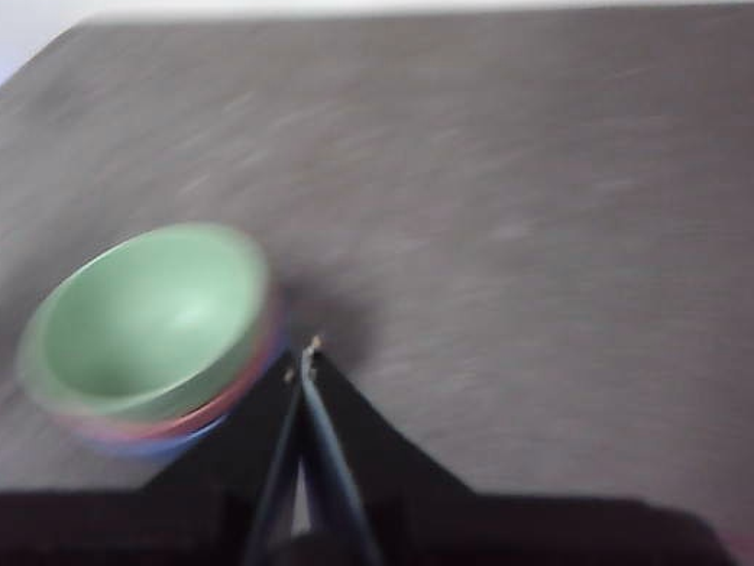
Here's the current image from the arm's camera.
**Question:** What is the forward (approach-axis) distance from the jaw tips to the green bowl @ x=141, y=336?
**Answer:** 314 mm

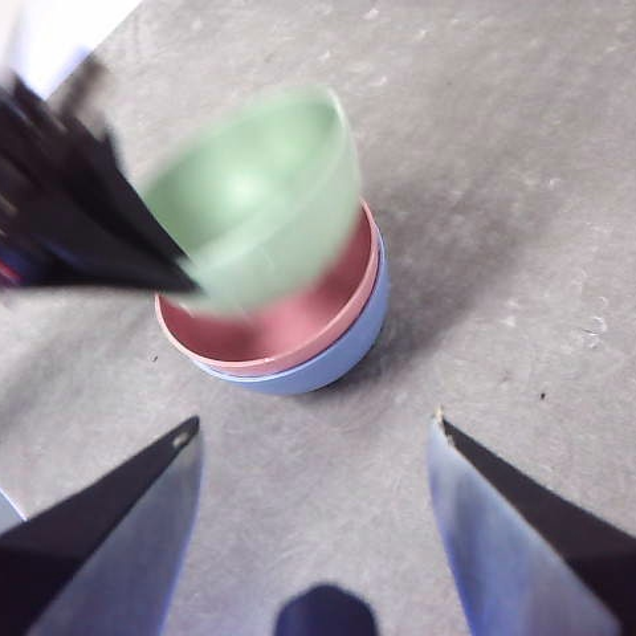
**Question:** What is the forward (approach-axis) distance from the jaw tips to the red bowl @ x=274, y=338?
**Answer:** 285 mm

